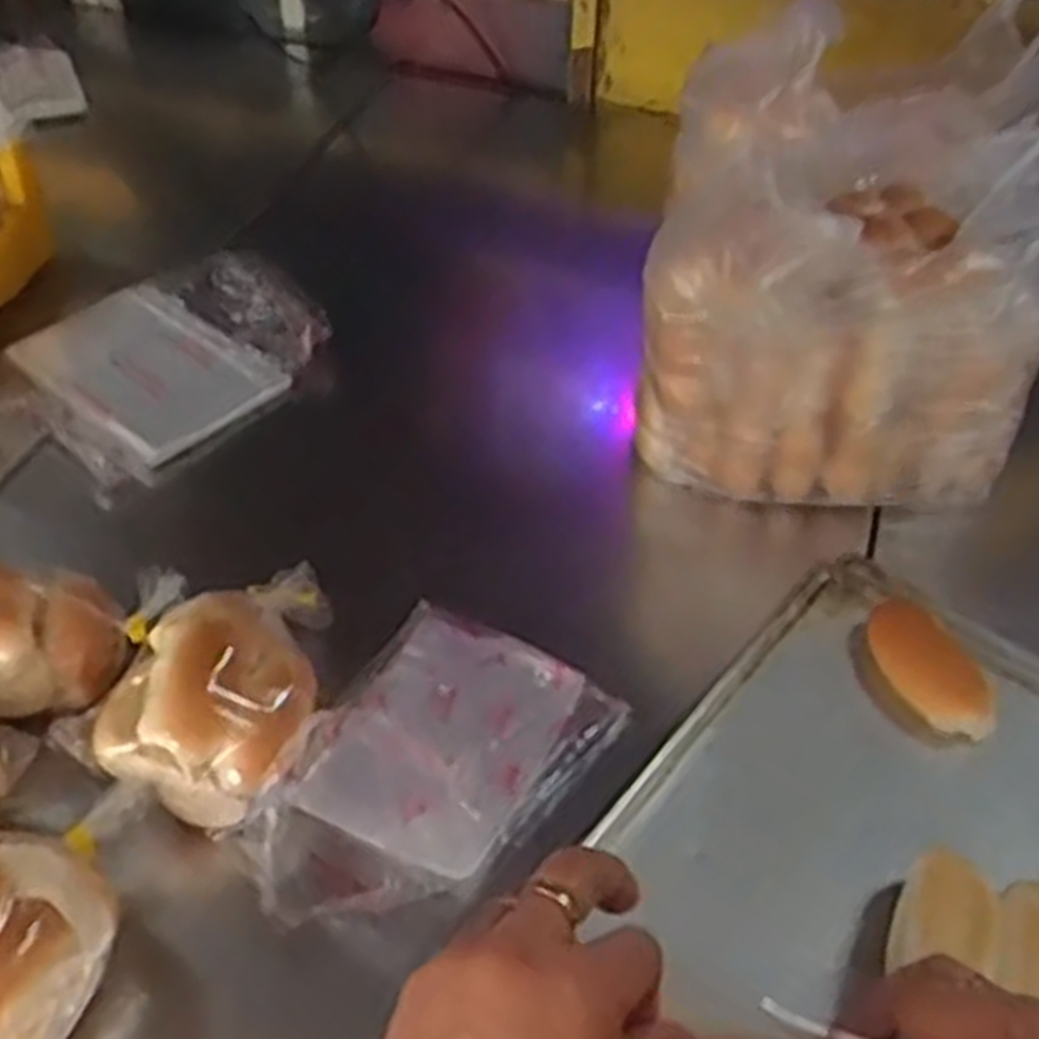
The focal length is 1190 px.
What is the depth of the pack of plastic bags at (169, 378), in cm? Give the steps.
Endpoints: (53, 436), (285, 274)
Actual span ≈ 22.9 cm
Apparent span = √((285 − 53)² + (436 − 274)²) = 283 px
Depth = focal length × actual span / apparent span = 1190 × 22.9 / 283 = 96.3 cm
